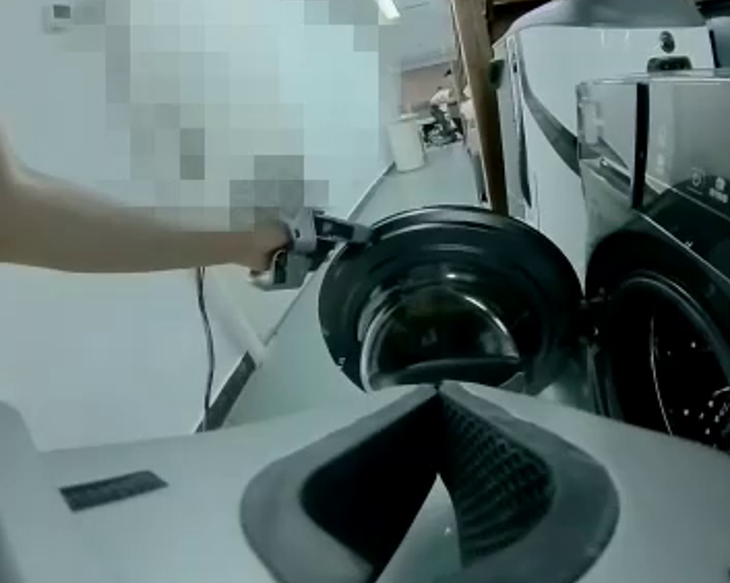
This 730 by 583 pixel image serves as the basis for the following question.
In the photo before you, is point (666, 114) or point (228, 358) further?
point (228, 358)

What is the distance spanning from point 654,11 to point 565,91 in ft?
0.970

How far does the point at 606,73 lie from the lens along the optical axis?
1.433 ft

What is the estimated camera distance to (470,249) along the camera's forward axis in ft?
1.403

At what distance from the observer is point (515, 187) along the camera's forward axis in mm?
981

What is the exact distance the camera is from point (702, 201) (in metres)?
0.137

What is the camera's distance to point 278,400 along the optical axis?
124.3 centimetres

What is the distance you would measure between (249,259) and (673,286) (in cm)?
47.4

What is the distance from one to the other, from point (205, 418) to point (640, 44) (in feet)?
5.819

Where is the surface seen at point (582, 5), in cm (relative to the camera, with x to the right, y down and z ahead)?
(44.8, -62.1, 39.2)

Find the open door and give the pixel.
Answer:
[443,307]

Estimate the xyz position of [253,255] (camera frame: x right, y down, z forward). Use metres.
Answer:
(-0.139, -0.042, 0.392)

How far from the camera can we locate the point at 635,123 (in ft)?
0.622

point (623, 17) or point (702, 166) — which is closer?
point (702, 166)

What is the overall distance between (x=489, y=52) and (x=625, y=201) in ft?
4.973

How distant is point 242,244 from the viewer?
1.252ft

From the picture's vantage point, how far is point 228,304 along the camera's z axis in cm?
141.1

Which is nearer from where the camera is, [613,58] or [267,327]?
[613,58]
